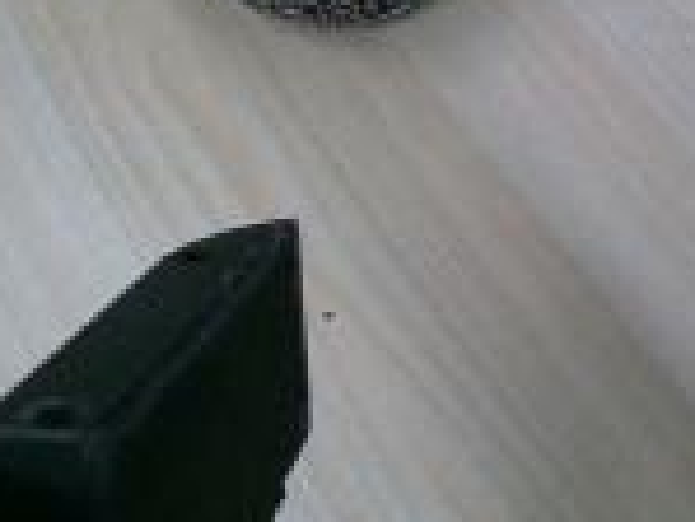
<question>Depth to pixel 422,221, please. [mm]</question>
<answer>~179 millimeters</answer>
<question>Estimate how far from the lens pixel 380,170 is. [mm]</question>
<answer>~184 millimeters</answer>
<question>Give the depth of pixel 81,114 relative to the camera. [mm]</question>
<answer>~204 millimeters</answer>
<question>Work out how far pixel 324,281 is from the camera's viewpoint. [mm]</question>
<answer>~182 millimeters</answer>
